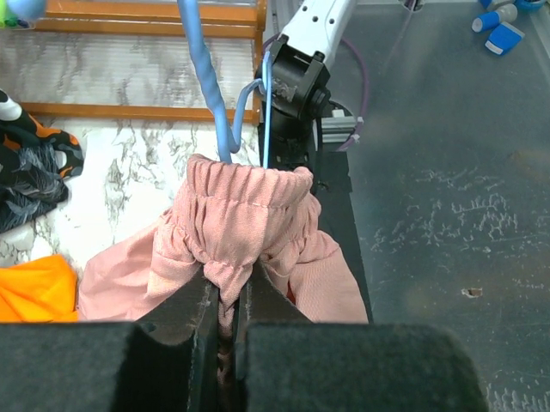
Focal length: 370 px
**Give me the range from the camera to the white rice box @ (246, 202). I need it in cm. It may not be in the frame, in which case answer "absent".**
absent

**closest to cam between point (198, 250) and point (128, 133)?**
point (198, 250)

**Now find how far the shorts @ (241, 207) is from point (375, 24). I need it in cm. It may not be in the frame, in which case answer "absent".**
66.1

